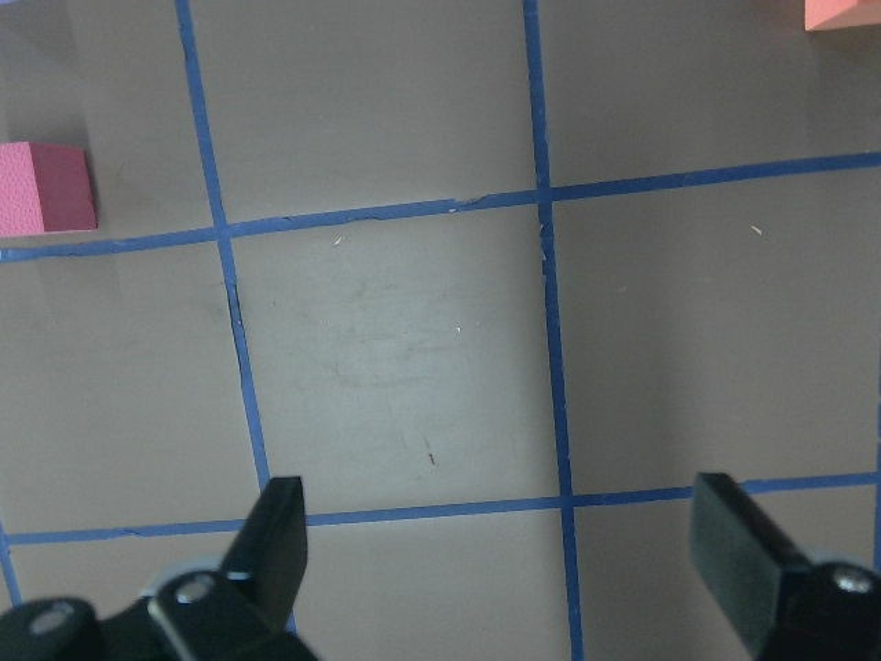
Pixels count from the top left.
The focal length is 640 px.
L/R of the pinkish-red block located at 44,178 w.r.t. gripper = Left
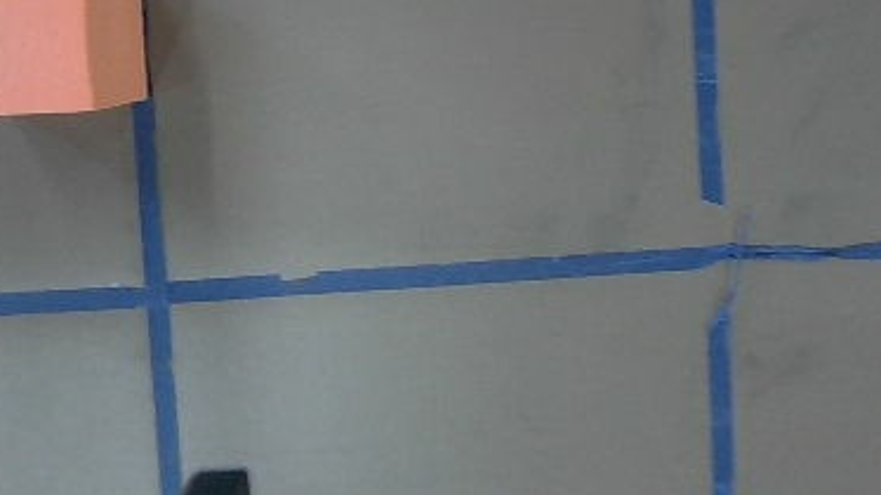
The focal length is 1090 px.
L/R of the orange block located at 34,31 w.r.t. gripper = Left
